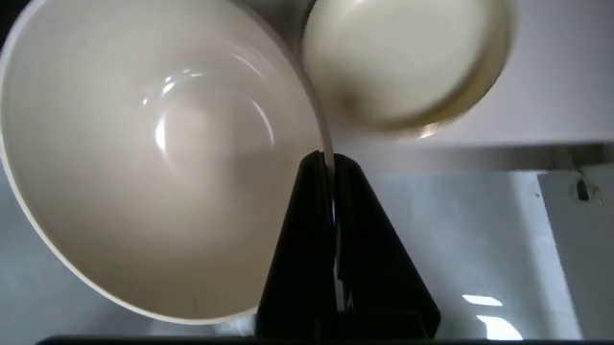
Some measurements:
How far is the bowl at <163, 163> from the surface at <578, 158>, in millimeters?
419 millimeters

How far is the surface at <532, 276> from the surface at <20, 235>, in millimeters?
895 millimeters

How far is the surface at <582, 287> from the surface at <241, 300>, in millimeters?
424 millimeters

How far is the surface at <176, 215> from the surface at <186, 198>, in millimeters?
12 millimeters

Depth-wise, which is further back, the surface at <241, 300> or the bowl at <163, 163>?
the bowl at <163, 163>

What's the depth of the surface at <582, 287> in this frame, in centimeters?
37.1 centimeters

